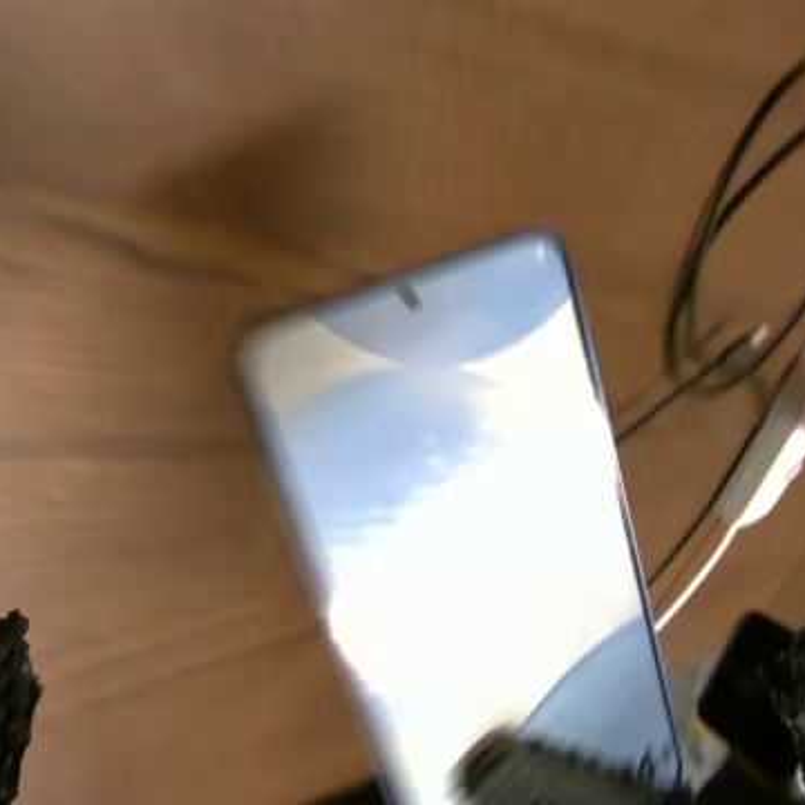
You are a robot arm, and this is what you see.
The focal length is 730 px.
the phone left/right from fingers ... 12 millimeters to the right
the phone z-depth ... 154 millimeters
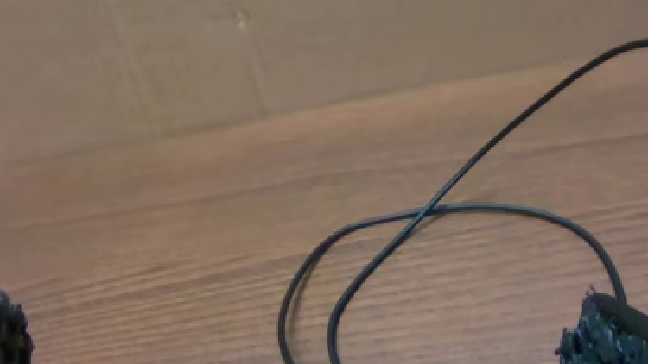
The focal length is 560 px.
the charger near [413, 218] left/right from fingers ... 78 millimeters to the right
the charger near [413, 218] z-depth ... 416 millimeters
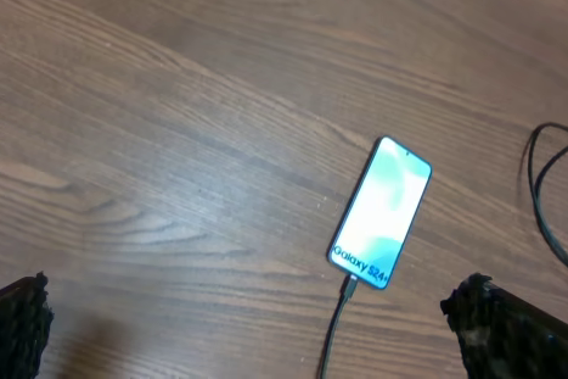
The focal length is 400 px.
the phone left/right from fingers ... 157 millimeters to the right
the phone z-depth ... 433 millimeters
